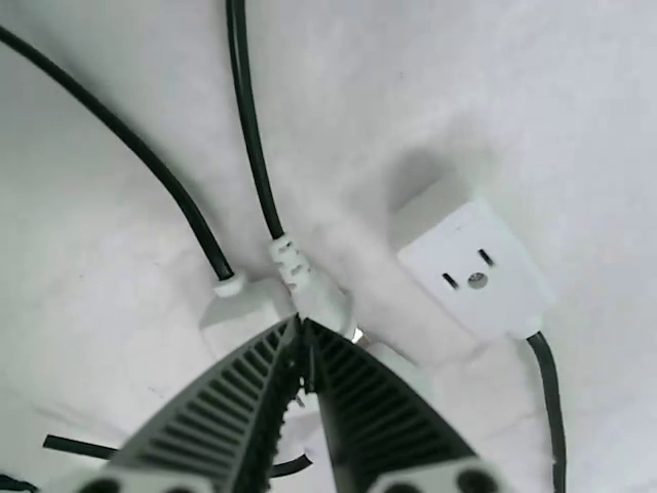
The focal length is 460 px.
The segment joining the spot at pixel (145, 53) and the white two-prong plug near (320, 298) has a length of 8.9 cm.
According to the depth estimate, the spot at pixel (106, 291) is 17.4 cm from the camera.
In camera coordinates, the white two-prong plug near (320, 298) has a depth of 14.8 cm.
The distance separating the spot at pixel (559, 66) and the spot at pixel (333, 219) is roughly 7.9 cm.
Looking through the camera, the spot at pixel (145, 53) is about 13.5 cm away.
